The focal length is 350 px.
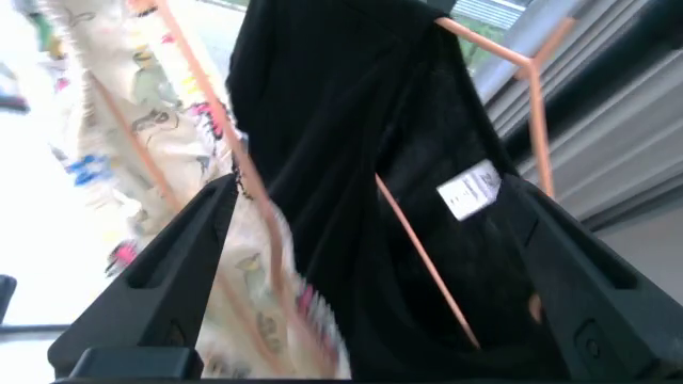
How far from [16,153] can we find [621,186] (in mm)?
2025

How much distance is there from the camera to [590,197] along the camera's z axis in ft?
4.482

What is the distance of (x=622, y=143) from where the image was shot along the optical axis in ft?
3.699

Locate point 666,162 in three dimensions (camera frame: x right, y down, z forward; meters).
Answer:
(1.079, -0.096, 1.134)

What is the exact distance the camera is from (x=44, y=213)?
98.0 centimetres

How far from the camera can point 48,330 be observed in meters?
0.871

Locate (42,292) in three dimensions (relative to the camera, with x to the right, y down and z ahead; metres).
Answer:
(-0.783, 0.266, 0.900)

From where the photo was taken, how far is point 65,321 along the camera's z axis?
0.892 meters

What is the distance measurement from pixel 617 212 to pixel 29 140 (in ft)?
6.715

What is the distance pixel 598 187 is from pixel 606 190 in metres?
0.029

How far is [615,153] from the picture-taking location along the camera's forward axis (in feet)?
3.833

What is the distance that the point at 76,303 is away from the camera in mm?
916

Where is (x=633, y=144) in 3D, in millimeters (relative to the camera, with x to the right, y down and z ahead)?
(958, -154, 1120)

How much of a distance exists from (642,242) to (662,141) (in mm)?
377

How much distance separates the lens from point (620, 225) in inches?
51.05

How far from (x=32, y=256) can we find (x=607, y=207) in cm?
192.6

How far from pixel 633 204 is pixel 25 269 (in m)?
1.959

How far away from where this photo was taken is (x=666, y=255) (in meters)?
1.153
